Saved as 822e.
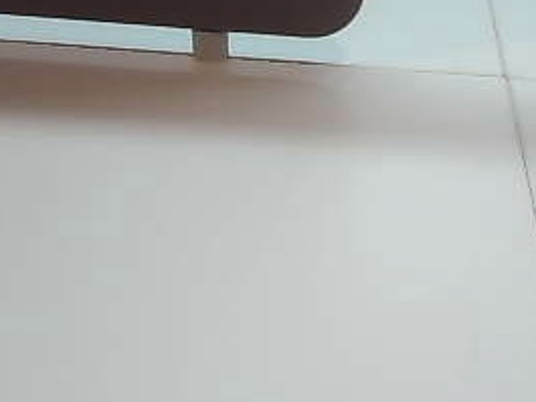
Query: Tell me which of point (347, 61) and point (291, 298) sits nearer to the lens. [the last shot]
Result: It's point (291, 298).
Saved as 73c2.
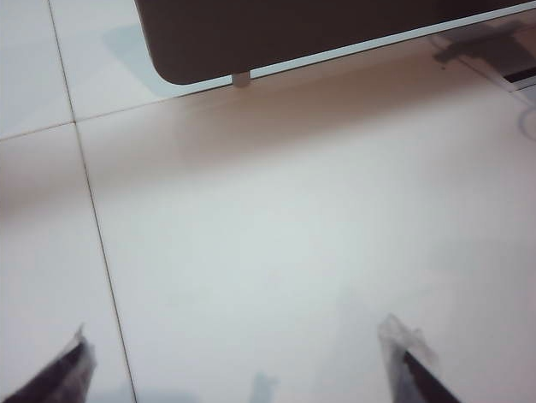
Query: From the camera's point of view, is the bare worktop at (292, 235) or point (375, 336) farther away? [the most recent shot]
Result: I think the bare worktop at (292, 235).
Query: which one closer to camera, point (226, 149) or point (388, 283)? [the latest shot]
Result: Should be point (388, 283).
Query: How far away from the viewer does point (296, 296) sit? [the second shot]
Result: I'd estimate 12.5 inches.
